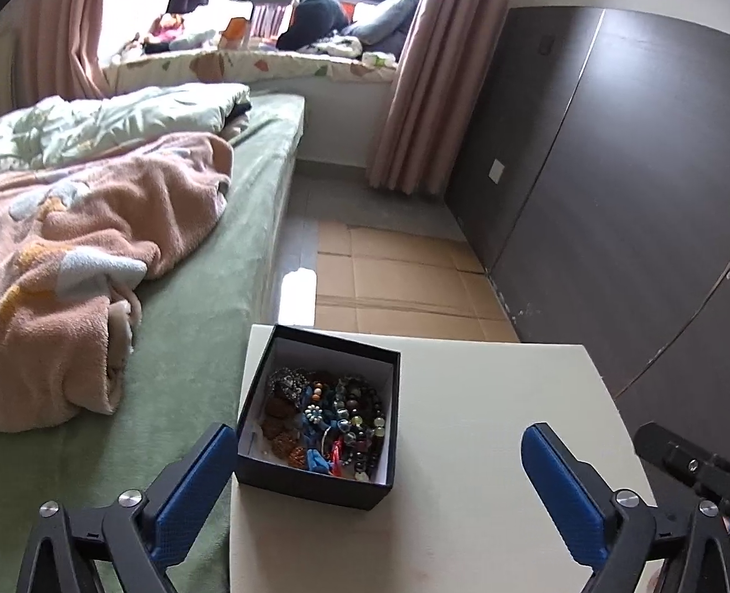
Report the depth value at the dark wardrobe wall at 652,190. 57.3 cm from the camera.
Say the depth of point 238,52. The depth is 122.6 cm.
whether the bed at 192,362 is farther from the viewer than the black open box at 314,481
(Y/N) Y
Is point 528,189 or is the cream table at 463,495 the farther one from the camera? Point 528,189 is further away.
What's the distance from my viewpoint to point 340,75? 135.5 cm or so.
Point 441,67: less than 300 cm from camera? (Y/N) Y
